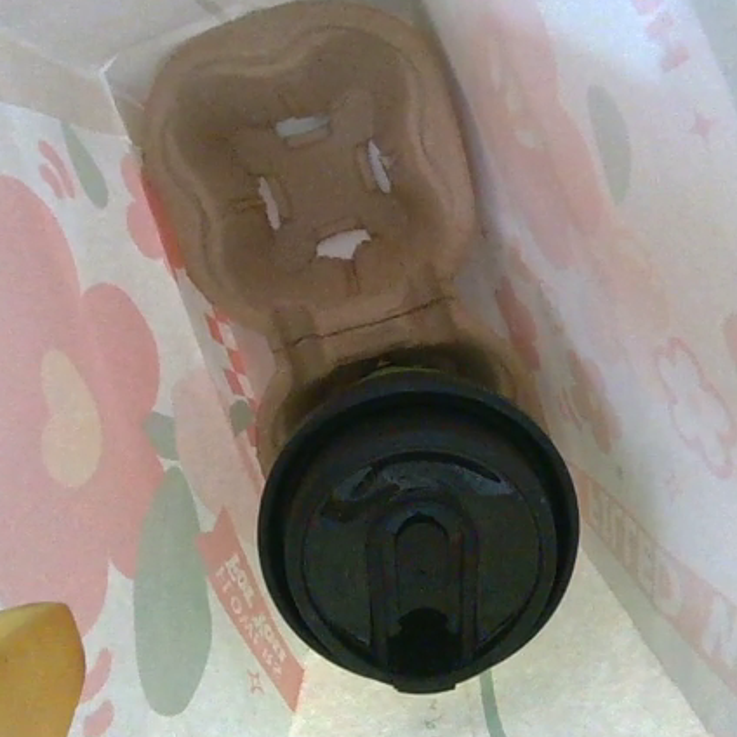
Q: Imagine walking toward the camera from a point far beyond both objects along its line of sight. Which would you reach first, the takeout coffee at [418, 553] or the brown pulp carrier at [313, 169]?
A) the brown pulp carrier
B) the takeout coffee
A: A) the brown pulp carrier
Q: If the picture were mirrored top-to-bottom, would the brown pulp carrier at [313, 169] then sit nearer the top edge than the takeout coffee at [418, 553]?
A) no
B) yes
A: A) no
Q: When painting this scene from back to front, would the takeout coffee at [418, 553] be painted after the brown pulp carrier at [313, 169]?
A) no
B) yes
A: B) yes
